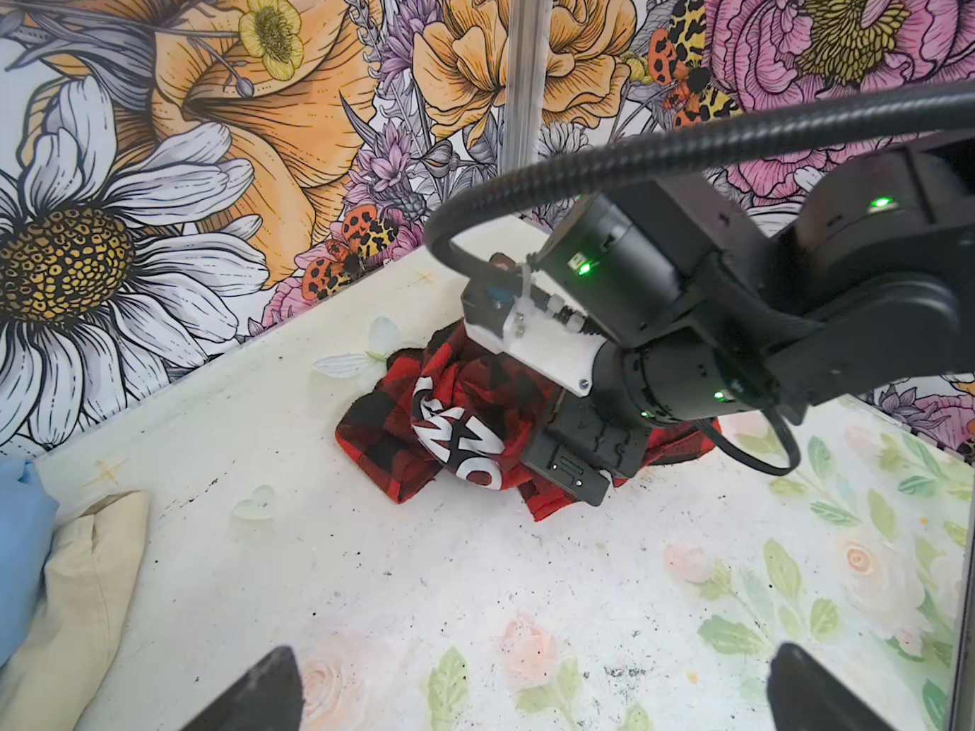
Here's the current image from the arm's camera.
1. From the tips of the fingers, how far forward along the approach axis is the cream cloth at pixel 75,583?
18.8 cm
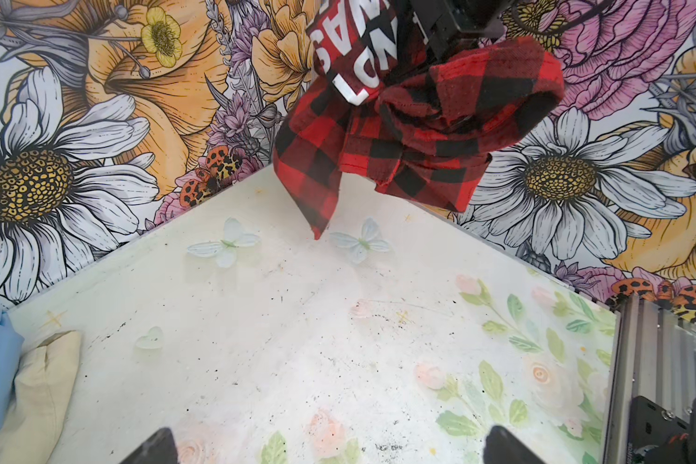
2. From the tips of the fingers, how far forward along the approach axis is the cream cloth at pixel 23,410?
17.1 cm
